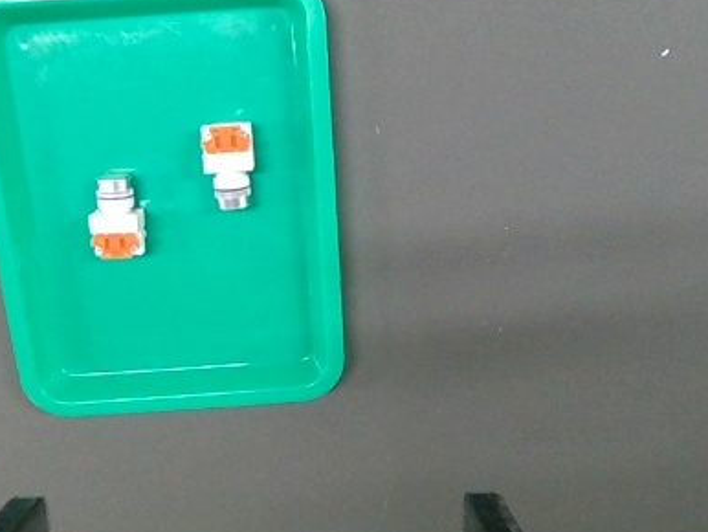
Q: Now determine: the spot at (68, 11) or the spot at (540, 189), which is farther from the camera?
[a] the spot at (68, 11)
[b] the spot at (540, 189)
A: b
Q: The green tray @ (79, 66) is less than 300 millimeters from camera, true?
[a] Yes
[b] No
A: b
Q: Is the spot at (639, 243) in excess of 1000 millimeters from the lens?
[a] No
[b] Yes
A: a
